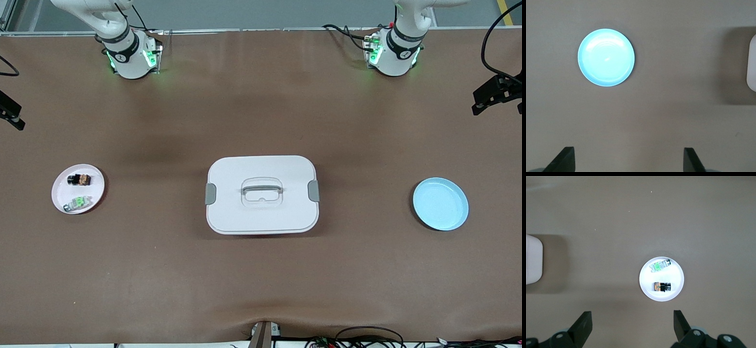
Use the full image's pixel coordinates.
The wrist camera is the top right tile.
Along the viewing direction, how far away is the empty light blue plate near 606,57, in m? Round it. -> about 0.61 m
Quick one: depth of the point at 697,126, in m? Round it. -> about 0.65 m
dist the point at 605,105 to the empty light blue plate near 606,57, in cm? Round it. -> about 16 cm
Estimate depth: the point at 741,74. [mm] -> about 614 mm
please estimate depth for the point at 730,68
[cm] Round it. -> about 61 cm
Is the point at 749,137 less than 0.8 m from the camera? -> yes
